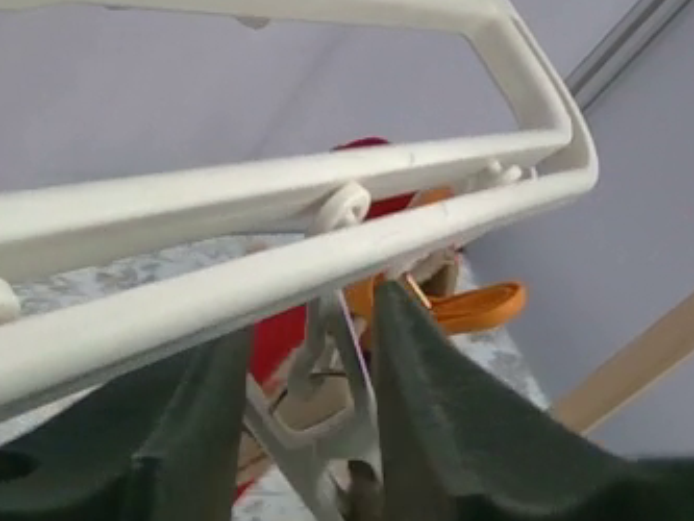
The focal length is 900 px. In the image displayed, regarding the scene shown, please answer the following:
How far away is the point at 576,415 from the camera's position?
1.713 ft

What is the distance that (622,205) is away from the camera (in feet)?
2.875

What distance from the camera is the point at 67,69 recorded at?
1.902 feet

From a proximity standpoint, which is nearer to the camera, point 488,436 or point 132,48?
point 488,436

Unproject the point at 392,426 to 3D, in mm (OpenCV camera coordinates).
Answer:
(5, 19, 106)

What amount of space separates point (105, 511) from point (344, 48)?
25.97 inches

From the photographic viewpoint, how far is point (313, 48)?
67.4 cm

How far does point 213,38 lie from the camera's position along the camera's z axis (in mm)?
617

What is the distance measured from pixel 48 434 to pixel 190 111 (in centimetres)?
60.6

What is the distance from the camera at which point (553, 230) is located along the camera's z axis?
93.3 centimetres

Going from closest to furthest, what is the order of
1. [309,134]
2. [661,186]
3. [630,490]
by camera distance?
1. [630,490]
2. [309,134]
3. [661,186]

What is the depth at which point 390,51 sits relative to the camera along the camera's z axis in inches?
28.31

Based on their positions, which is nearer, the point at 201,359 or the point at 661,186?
the point at 201,359

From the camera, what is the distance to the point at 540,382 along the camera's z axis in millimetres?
894

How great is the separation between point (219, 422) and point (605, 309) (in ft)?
2.735

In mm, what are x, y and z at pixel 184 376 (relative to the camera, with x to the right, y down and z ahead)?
(-18, 13, 100)

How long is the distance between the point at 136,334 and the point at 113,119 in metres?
0.570
